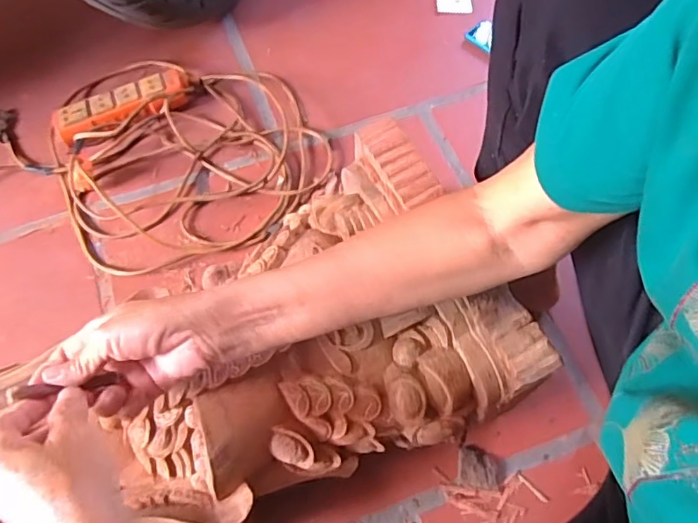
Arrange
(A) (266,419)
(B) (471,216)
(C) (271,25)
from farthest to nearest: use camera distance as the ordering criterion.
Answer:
(C) (271,25), (A) (266,419), (B) (471,216)

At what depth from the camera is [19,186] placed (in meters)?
0.79

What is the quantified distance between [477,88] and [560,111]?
0.56 metres

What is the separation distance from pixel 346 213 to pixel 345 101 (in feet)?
1.40

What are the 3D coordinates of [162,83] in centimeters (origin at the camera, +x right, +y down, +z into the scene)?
(-27.6, -26.5, 81.6)

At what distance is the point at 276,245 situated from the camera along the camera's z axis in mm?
530

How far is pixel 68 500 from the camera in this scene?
0.28 m

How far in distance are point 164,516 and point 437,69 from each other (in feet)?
2.49

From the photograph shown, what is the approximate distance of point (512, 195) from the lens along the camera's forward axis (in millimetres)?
353

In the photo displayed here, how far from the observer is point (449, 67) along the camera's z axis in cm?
90.8

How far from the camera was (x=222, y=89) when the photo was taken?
0.86m

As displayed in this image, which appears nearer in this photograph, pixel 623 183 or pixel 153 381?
pixel 623 183

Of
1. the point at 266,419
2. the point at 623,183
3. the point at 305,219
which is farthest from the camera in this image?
the point at 305,219

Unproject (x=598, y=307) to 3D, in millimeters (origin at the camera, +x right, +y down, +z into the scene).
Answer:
(202, 37, 447)

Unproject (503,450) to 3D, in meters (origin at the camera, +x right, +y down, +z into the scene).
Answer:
(0.173, 0.211, 0.620)

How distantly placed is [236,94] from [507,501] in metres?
0.68

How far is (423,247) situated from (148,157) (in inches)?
22.44

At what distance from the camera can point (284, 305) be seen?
0.39 m

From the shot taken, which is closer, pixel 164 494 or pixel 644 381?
pixel 644 381

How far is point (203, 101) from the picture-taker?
85.9 centimetres

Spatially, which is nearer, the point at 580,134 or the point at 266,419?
the point at 580,134

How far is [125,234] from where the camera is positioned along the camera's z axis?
2.466 ft

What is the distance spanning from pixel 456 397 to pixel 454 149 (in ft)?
1.50
